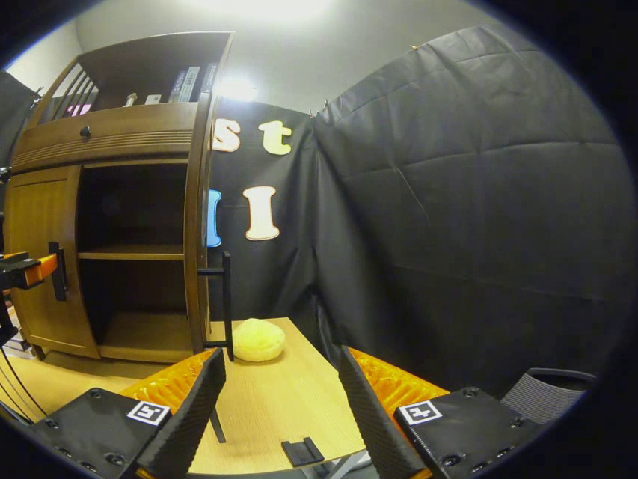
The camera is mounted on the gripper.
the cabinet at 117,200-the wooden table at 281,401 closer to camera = wooden table
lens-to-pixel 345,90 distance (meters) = 1.262
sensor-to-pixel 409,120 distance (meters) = 0.743
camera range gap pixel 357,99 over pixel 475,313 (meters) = 0.493
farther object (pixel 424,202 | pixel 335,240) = pixel 335,240
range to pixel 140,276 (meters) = 0.693
